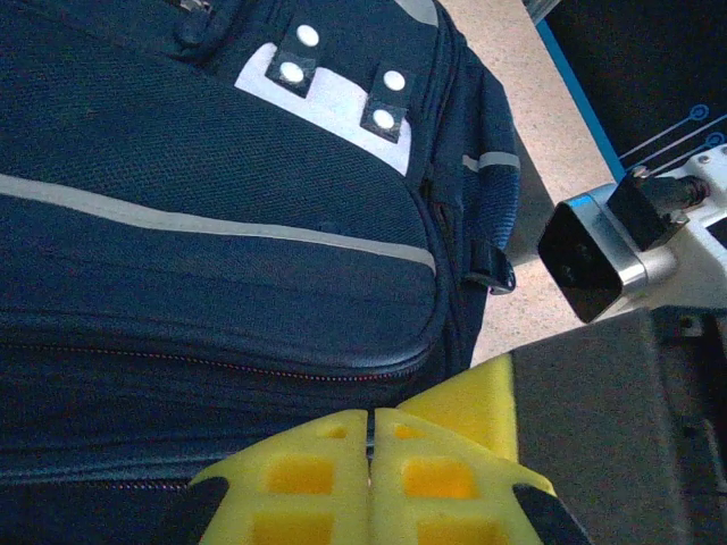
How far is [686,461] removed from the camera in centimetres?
9.3

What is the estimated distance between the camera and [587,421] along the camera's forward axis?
0.095 meters

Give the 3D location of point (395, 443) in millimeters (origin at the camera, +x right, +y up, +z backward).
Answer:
(5, -29, -74)

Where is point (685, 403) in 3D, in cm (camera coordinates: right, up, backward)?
(7.5, -3.1, -10.1)

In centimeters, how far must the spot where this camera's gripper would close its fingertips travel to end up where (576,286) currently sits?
12.2

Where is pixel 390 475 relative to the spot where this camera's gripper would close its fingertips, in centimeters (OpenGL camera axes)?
(0.3, 0.4, 2.8)

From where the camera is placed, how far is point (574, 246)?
0.170 m

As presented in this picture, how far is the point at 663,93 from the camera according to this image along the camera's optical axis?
53.1cm

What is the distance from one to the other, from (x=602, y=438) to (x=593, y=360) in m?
0.017

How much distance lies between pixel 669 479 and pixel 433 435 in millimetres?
52

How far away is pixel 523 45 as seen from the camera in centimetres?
54.3

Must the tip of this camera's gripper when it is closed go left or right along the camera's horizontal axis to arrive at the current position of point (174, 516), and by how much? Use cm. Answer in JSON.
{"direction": "left", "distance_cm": 2.5}

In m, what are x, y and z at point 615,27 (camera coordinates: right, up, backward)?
(0.322, 0.312, -0.559)

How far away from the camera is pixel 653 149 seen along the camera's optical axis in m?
0.551

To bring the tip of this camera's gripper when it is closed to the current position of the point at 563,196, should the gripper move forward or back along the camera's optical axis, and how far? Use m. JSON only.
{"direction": "forward", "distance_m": 0.372}

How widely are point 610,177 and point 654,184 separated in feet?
1.461

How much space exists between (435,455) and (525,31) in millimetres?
627

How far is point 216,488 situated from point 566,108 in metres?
0.597

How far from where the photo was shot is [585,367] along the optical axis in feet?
0.329

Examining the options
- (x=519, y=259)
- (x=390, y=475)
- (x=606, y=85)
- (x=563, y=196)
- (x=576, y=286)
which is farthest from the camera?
(x=606, y=85)

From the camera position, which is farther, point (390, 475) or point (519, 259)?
point (519, 259)

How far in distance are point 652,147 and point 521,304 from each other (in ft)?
1.137

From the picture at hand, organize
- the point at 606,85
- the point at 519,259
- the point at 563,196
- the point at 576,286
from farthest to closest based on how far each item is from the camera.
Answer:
the point at 606,85 → the point at 563,196 → the point at 519,259 → the point at 576,286

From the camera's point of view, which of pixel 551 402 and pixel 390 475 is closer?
pixel 390 475

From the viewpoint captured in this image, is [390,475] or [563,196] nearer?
[390,475]

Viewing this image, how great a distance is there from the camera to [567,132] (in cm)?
52.1

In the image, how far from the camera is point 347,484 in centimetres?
6.3
